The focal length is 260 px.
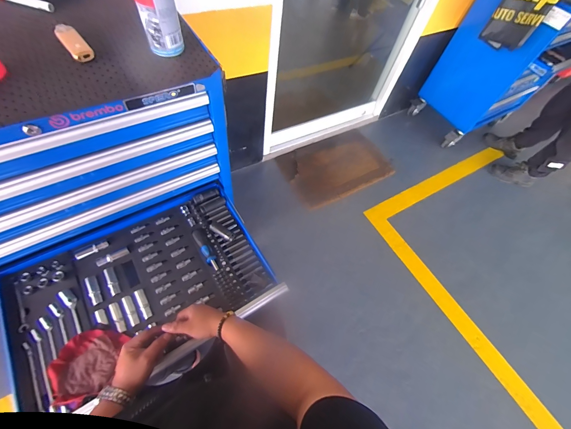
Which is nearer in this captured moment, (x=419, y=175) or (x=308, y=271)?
(x=308, y=271)

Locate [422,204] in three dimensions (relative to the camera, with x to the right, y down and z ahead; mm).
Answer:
(847, -60, 1595)

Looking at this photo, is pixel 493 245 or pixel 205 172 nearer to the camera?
pixel 205 172

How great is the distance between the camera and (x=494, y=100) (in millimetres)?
1531

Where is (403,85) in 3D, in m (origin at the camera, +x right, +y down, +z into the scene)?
(0.897, -0.976, 1.955)

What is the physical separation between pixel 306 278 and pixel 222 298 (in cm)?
63.5

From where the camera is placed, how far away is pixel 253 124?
1.40 metres

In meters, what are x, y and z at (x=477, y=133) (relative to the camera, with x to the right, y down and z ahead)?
(1.478, -0.619, 1.979)

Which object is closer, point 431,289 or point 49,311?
point 49,311

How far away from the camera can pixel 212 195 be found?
82.2 cm

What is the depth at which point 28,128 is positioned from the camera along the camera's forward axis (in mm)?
426

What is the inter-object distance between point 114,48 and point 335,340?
1.21 metres

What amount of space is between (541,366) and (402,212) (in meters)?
1.12

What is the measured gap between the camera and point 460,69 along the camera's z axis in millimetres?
1678

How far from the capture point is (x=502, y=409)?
3.724ft

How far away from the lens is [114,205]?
2.294 feet

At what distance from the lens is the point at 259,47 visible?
3.428ft

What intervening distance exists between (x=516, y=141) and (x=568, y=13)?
0.84 metres

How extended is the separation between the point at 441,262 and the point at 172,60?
1.61 meters

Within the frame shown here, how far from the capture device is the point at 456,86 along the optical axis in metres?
1.73

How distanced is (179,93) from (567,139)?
6.715ft

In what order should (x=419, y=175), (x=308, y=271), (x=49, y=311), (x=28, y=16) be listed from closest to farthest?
(x=28, y=16) < (x=49, y=311) < (x=308, y=271) < (x=419, y=175)

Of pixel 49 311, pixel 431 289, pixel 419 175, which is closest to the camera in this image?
pixel 49 311
